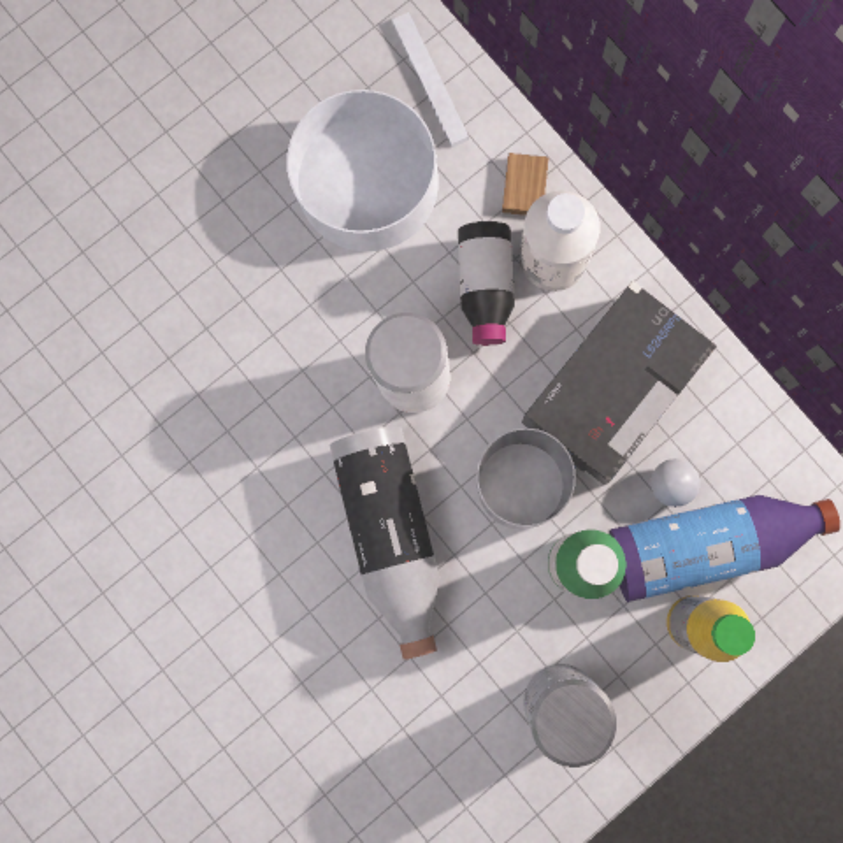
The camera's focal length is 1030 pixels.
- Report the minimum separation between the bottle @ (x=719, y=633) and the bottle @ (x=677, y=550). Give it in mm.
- ~9 mm.
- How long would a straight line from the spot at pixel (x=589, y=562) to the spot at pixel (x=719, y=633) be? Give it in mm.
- ~110 mm.
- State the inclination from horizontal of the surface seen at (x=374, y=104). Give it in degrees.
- ~90 degrees.
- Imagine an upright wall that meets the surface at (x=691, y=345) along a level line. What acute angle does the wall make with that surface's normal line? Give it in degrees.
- ~0 degrees.
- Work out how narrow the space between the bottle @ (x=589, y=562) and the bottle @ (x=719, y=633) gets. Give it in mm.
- ~63 mm.
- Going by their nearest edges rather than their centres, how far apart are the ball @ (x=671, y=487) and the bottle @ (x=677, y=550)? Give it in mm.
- ~6 mm.
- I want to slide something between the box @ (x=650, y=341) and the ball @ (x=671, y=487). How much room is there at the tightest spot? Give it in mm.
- ~26 mm.
